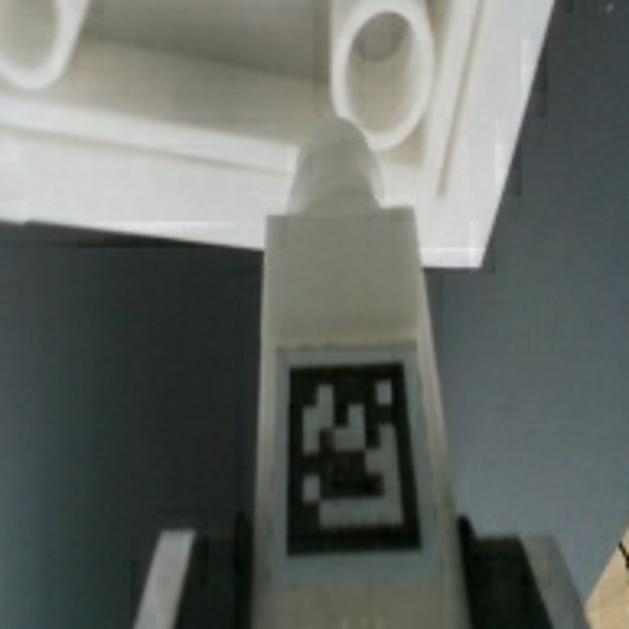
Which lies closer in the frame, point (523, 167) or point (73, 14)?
point (73, 14)

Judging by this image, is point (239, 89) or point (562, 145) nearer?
point (239, 89)

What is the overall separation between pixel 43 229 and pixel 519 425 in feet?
0.808

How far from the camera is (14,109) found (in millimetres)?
176

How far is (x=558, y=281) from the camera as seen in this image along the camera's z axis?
0.799 ft

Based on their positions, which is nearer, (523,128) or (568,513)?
(523,128)

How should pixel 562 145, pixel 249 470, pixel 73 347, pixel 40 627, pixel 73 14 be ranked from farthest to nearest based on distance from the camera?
pixel 40 627 → pixel 249 470 → pixel 73 347 → pixel 562 145 → pixel 73 14

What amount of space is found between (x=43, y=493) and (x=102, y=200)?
0.548ft

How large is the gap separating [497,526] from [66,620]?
29.7 centimetres

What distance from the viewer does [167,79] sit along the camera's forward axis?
186mm

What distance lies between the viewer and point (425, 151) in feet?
0.590

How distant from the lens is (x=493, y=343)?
0.854ft

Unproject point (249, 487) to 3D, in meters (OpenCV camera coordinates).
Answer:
(-0.039, 0.058, 0.307)

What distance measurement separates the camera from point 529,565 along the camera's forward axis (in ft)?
0.240

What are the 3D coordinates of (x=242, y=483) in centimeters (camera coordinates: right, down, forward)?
(-4.2, 5.6, 30.6)

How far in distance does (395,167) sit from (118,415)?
0.175m

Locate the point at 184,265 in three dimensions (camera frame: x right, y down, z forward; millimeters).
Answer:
(-60, -13, 237)

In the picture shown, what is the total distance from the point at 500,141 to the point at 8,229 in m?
0.205

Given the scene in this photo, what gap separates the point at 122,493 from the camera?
12.13 inches

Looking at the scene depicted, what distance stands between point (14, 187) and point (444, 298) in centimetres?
18.2

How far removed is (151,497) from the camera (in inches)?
12.18

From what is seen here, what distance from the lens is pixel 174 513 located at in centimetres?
31.7

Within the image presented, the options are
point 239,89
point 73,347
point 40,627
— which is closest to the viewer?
point 239,89
